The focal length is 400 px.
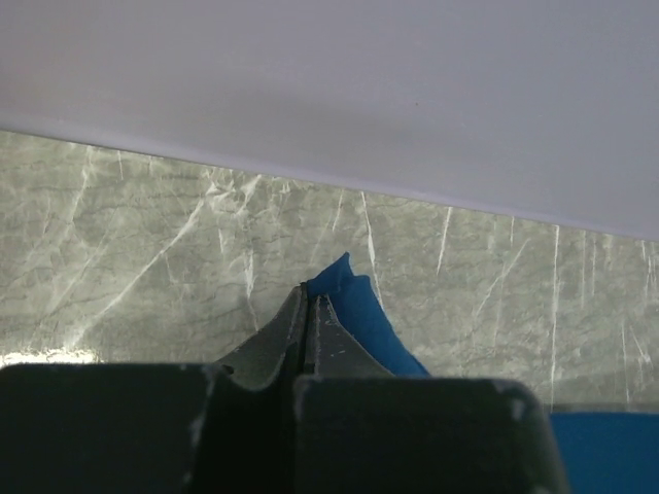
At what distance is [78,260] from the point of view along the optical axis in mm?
230

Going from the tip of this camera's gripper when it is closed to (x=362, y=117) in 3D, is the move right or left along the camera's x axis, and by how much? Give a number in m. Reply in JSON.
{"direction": "right", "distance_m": 0.027}

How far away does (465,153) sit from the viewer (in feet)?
0.945

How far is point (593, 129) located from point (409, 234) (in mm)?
146

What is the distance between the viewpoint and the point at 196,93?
213 mm

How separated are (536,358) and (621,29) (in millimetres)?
286

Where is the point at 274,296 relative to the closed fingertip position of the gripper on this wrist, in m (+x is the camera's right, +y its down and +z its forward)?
(-0.031, 0.015, 0.127)

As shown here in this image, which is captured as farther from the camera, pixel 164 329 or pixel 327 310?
pixel 164 329

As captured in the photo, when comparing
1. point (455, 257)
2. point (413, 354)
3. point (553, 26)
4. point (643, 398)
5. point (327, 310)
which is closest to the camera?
point (327, 310)

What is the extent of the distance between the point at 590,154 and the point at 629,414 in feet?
0.909

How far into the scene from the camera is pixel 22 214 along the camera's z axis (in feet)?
0.731

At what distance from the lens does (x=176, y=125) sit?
9.54 inches

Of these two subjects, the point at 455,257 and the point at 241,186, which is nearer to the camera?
the point at 241,186

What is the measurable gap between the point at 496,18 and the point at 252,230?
0.187 m

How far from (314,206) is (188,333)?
0.127 meters

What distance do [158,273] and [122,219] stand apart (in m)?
0.039

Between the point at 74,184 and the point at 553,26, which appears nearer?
the point at 553,26

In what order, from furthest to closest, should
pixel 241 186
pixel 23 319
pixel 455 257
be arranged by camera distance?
1. pixel 455 257
2. pixel 241 186
3. pixel 23 319

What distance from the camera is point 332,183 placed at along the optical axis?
31.7 cm

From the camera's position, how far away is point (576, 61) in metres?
0.196

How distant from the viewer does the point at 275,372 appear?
74 millimetres

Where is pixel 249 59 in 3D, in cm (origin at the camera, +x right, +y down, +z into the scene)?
(-3.7, -9.0, 19.0)

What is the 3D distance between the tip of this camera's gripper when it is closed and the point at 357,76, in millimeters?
121

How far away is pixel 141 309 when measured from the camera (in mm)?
239

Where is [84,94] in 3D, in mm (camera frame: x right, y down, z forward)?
(-129, -82, 211)

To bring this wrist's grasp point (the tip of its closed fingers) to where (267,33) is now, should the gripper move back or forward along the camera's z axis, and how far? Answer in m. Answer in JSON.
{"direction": "forward", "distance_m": 0.025}

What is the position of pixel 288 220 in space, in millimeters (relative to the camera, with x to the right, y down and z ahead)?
(-29, -21, 293)
